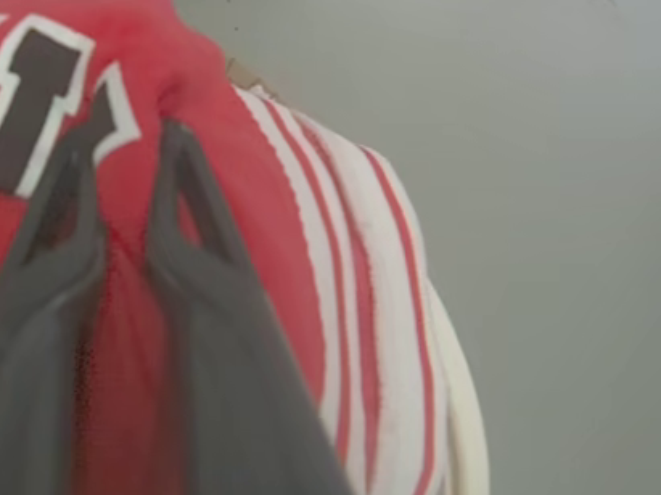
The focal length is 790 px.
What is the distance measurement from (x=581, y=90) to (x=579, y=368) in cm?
15.5

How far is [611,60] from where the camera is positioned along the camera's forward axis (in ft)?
1.65

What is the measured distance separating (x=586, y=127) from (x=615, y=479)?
183mm

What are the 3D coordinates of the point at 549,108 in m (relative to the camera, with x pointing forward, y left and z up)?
(0.480, -0.120, 0.079)

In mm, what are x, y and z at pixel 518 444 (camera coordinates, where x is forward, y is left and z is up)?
(434, -86, -92)

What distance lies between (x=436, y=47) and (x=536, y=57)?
63 millimetres

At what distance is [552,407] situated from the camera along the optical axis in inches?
17.55

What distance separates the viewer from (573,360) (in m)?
0.46

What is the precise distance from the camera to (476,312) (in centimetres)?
43.7

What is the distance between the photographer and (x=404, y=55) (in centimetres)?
44.7

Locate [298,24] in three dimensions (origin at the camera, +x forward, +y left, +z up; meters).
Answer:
(0.422, 0.016, 0.118)

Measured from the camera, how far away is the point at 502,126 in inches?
18.30

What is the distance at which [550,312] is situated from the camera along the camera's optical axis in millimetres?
455

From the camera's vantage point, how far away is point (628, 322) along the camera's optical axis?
0.47 meters

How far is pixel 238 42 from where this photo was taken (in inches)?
15.90

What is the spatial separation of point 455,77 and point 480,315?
128 millimetres
